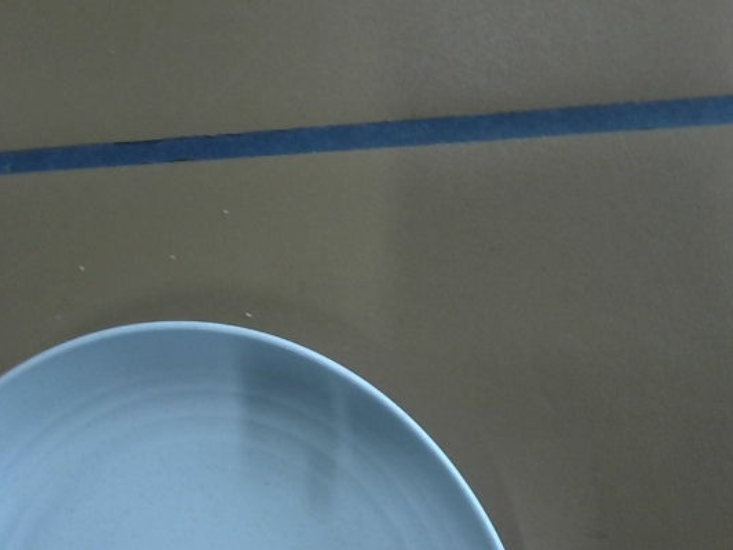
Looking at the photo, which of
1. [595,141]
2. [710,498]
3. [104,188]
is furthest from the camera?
[104,188]

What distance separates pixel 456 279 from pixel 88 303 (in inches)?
5.37

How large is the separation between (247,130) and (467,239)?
0.092 m

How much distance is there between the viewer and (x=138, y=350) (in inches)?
8.33

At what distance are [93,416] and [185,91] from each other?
12.3 centimetres

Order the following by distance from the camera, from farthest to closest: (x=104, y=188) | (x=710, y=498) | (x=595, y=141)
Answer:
(x=104, y=188) → (x=595, y=141) → (x=710, y=498)

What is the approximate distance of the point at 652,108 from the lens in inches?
8.31

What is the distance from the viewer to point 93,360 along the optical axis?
21.2cm

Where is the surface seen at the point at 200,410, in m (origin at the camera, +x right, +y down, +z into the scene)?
(-0.056, 0.046, 0.216)

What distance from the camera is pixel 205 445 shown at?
21.6 centimetres

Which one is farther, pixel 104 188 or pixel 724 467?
pixel 104 188

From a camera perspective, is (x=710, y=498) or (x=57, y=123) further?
(x=57, y=123)

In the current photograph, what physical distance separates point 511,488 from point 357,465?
0.165ft

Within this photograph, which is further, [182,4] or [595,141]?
[182,4]

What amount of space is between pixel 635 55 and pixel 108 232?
0.200 metres

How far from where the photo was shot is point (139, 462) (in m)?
0.219

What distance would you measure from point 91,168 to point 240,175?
0.061 m

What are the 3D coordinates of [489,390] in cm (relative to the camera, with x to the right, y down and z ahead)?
(4.1, 3.8, 20.8)

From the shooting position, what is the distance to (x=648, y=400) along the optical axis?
0.198 metres

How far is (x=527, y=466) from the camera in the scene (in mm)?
202

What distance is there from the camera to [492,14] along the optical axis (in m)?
0.226

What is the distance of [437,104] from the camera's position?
0.226m

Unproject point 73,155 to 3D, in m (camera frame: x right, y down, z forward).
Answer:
(-0.113, -0.046, 0.251)
